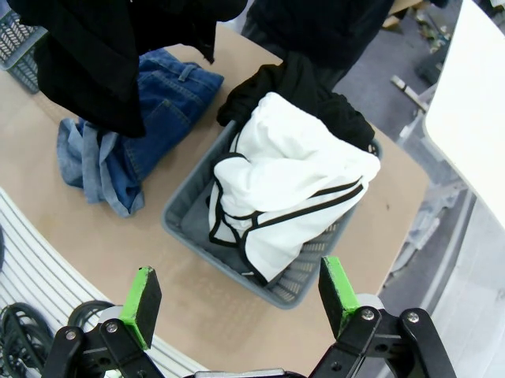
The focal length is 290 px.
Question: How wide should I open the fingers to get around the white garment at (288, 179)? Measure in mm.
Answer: 181

